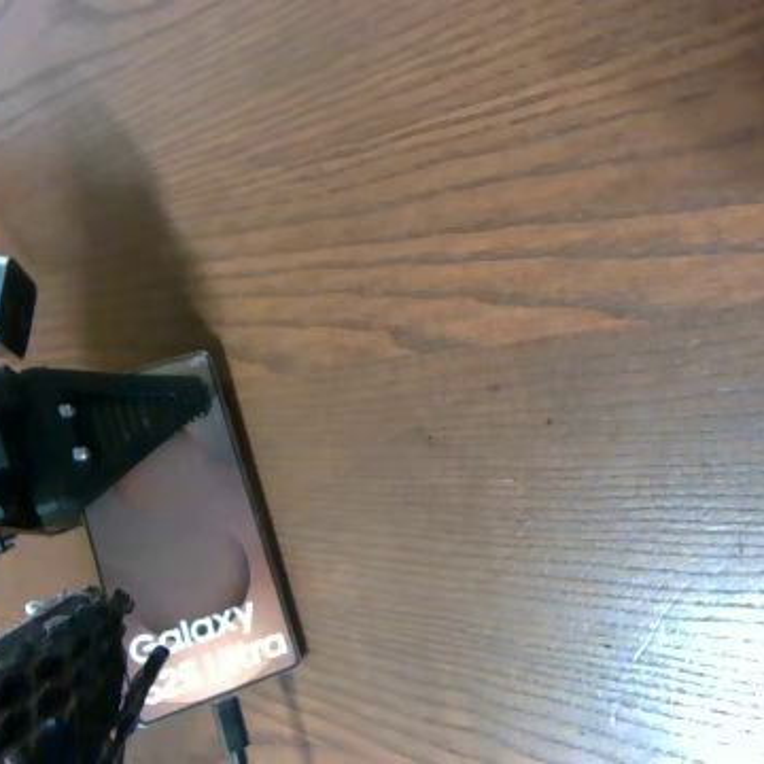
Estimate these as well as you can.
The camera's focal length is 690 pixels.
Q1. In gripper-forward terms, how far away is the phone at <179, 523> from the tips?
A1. The phone at <179, 523>: 207 mm.

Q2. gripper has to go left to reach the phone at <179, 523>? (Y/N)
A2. Y

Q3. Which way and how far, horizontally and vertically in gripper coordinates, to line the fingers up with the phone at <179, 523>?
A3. Go 130 mm to the left and 135 mm down.

